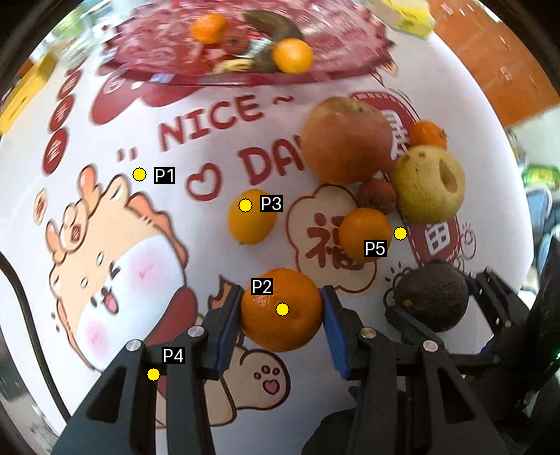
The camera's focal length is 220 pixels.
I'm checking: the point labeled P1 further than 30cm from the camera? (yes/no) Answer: No
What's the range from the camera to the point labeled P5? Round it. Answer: 17cm
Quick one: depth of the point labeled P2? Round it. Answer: 10cm
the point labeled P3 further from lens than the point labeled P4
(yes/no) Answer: Yes
